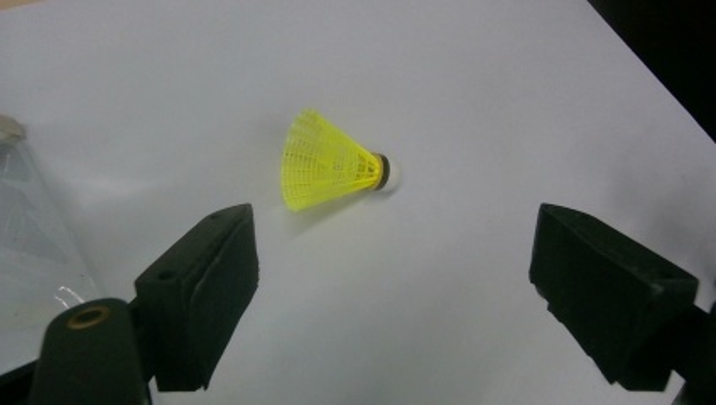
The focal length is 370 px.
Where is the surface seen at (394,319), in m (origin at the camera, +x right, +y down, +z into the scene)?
(0.025, 0.079, 0.245)

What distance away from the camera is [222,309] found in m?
0.08

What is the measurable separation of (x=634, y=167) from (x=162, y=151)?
0.42 meters

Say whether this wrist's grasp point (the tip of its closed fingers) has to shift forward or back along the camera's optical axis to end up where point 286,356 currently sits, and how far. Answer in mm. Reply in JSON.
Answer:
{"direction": "forward", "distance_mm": 107}

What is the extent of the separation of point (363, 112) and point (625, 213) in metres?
0.26

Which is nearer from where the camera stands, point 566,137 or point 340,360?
point 340,360

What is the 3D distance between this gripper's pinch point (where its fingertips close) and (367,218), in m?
0.15

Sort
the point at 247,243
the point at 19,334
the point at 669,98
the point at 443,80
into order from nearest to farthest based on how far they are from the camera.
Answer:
the point at 247,243, the point at 19,334, the point at 443,80, the point at 669,98

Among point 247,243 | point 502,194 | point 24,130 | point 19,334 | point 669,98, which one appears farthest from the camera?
point 669,98

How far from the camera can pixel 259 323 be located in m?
0.22

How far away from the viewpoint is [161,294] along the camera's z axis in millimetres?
62

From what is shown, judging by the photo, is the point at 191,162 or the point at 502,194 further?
the point at 502,194

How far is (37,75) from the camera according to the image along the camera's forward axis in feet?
0.76

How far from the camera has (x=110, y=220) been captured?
0.710ft

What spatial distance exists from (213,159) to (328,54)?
5.16 inches

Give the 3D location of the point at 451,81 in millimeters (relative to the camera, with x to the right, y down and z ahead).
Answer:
(86, -109, 332)

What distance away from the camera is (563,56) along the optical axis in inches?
15.32

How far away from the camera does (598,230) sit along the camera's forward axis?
8.0 centimetres

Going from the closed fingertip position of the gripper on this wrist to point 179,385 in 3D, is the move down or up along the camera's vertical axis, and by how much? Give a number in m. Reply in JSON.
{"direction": "down", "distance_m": 0.028}

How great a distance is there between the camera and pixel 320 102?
0.28 meters

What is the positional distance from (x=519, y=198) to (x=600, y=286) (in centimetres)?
25.3

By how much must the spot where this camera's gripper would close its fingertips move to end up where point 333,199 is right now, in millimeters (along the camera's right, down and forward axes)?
(-27, -8, 149)

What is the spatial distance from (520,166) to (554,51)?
16.0 cm

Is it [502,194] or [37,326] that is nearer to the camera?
[37,326]

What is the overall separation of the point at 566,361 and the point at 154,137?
0.33 metres

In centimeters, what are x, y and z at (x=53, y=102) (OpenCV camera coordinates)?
(-19.2, -6.3, 22.9)

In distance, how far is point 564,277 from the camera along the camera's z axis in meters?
0.08
